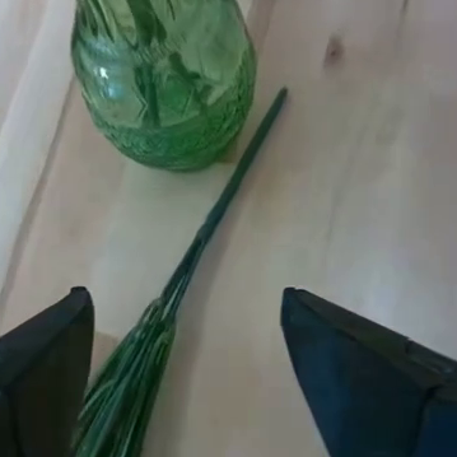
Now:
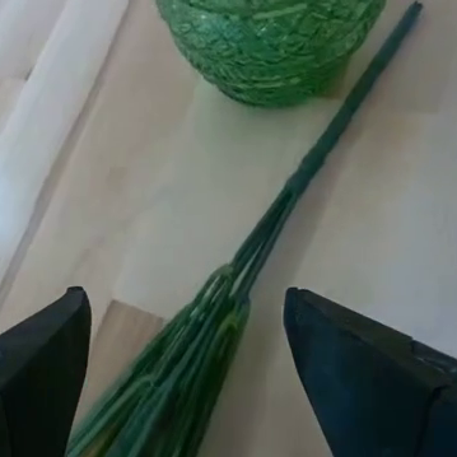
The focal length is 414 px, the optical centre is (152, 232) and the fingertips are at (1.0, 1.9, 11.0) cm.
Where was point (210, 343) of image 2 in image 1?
[149, 354]
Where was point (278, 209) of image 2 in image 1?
[192, 252]
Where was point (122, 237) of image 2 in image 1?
[82, 279]
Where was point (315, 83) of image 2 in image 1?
[214, 155]
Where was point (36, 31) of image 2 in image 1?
out of view
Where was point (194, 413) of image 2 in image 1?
[142, 403]
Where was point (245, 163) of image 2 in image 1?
[167, 218]
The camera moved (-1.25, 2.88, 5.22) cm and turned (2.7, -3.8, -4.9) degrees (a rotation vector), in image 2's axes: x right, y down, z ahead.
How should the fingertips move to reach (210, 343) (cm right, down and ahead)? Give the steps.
In image 1: (149, 354)
Lens distortion: small
Without the rotation = (149, 354) rotated by (-2.7, 3.8, 4.9) degrees = (165, 376)
Disparity in x = 165 - 210 = -45 px
Pixels from centre = 165 - 152 = 13 px
Depth = (focal length · move right - pixels from centre · move ahead) / disparity = (414 · (-1.25) - 13 · 5.22) / (-45) = (-517.5 - 67.86) / (-45) = -585.36 / (-45) = 13.0 cm
Right of the camera = (x - centre x) · depth / focal length = (210 - 152) · 13.0 / 414 = 1.8 cm
Down from the camera = (y - centre y) · depth / focal length = (343 - 232) · 13.0 / 414 = 3.5 cm
From the fingertips = (right, down, depth) - fingertips = (1.8, 3.5, 13.0) - (1.0, 1.9, 11.0) = (0.8, 1.6, 2.0) cm
If I closed now, would that point be between the fingertips? no
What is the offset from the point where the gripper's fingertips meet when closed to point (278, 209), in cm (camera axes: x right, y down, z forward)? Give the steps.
In image 1: (192, 252)
Lens distortion: small
Without the rotation = (192, 252) rotated by (-2.7, 3.8, 4.9) degrees = (217, 276)
Disparity in y = 276 - 209 = 67 px
Pixels from centre = 276 - 232 = 44 px
Depth = (focal length · move down - pixels from centre · move ahead) / disparity = (414 · 2.88 - 44 · 5.22) / 67 = (1192.32 - 229.68) / 67 = 962.64 / 67 = 14.4 cm
Right of the camera = (x - centre x) · depth / focal length = (278 - 152) · 14.4 / 414 = 4.4 cm
Down from the camera = (y - centre y) · depth / focal length = (209 - 232) · 14.4 / 414 = -0.8 cm
From the fingertips = (right, down, depth) - fingertips = (4.4, -0.8, 14.4) - (1.0, 1.9, 11.0) = (3.4, -2.7, 3.4) cm
If I closed now, would that point be between the fingertips? no
